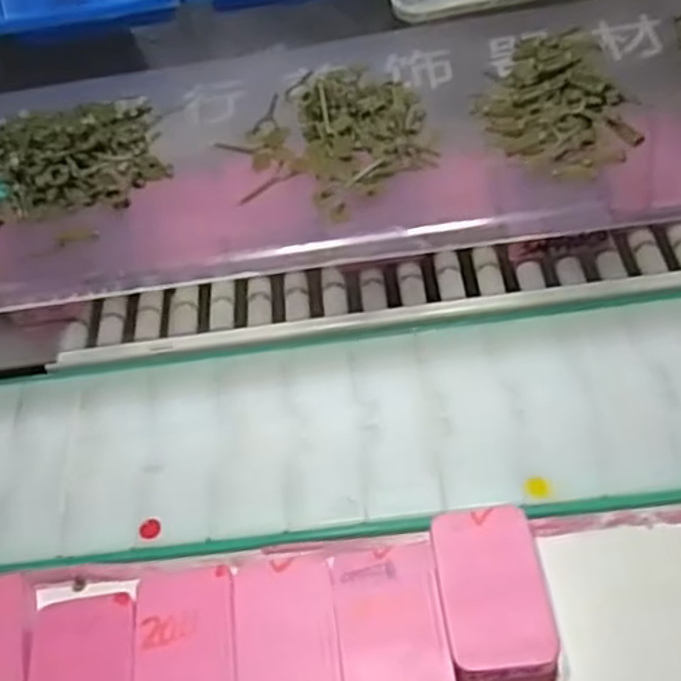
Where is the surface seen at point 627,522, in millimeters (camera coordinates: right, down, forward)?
(135, 86, 412)

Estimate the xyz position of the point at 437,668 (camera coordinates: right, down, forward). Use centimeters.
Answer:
(4.0, 13.5, 36.1)

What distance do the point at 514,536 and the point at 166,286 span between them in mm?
273

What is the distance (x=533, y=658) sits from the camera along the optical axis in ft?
1.186

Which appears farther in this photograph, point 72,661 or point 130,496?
point 130,496

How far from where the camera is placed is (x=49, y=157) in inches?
17.18

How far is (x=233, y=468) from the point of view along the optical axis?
0.442 meters

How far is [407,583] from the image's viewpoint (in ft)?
1.261

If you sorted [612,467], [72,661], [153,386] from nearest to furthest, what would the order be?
[72,661] < [612,467] < [153,386]

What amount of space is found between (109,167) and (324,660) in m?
0.266

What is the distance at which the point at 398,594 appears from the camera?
1.254 ft

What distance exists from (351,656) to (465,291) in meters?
0.229

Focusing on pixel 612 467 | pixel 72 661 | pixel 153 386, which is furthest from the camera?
pixel 153 386

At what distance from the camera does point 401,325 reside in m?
0.491

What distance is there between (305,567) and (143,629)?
7.7 centimetres

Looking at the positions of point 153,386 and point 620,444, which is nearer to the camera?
point 620,444

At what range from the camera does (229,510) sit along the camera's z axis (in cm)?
42.8

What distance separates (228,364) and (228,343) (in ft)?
0.080

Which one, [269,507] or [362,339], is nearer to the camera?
[269,507]

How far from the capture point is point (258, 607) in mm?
385

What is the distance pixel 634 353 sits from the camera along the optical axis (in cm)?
45.7

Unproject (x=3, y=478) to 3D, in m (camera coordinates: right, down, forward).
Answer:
(-0.180, 0.073, 0.455)

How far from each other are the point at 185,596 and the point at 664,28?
0.388m
